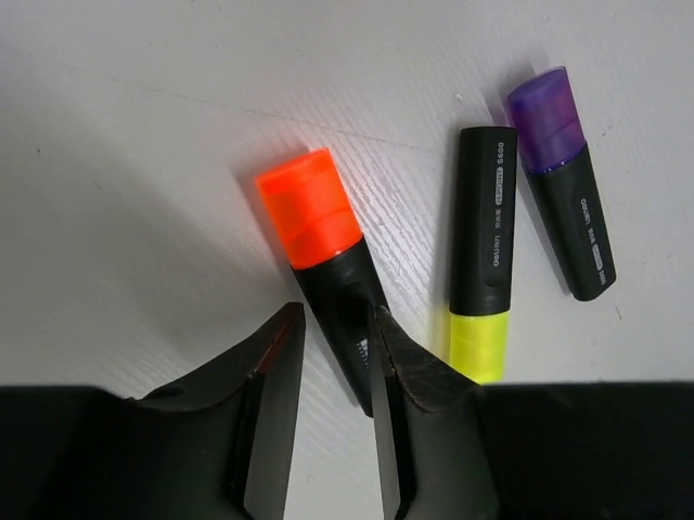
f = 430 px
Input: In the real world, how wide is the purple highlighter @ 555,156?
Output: 1 in
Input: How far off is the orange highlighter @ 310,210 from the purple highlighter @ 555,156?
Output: 4 in
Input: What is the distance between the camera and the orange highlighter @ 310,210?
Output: 5 in
